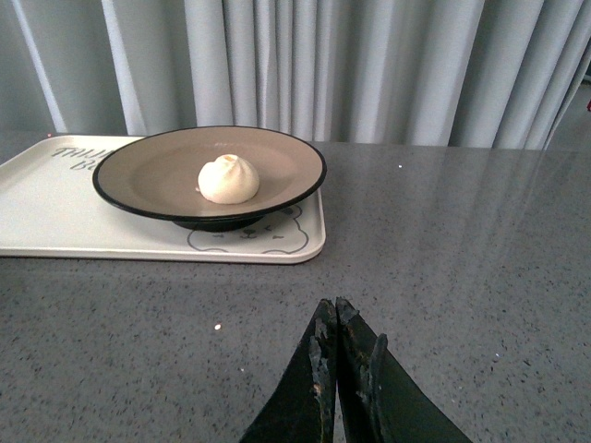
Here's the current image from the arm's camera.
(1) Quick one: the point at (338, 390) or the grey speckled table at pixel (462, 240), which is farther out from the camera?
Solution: the grey speckled table at pixel (462, 240)
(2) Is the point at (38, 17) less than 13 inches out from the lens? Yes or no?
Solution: no
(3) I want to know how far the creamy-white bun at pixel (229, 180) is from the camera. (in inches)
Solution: 13.9 inches
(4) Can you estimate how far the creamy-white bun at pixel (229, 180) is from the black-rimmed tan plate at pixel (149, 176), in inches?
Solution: 4.1 inches
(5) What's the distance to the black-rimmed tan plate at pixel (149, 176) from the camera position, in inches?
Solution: 15.5 inches
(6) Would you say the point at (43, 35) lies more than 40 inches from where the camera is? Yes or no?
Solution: no
